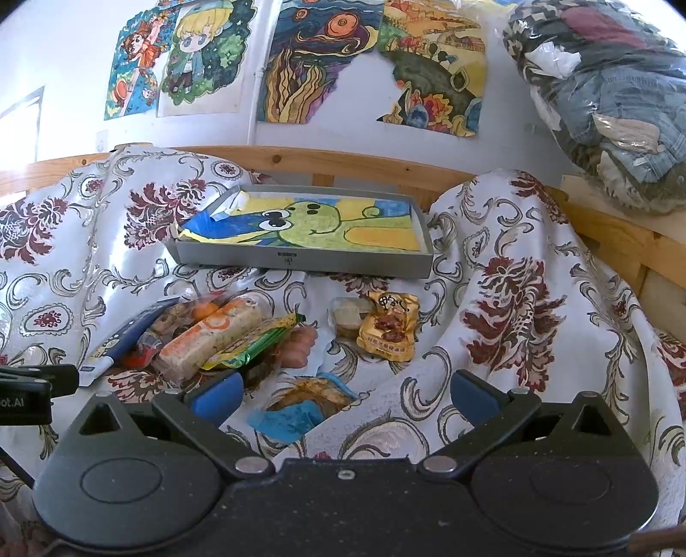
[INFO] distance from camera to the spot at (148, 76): 62.5 cm.
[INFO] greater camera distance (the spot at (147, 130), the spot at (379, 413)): The spot at (147, 130).
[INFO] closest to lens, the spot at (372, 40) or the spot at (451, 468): The spot at (451, 468).
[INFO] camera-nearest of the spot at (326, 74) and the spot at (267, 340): The spot at (267, 340).
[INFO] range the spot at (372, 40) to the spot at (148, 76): 63.2 cm.
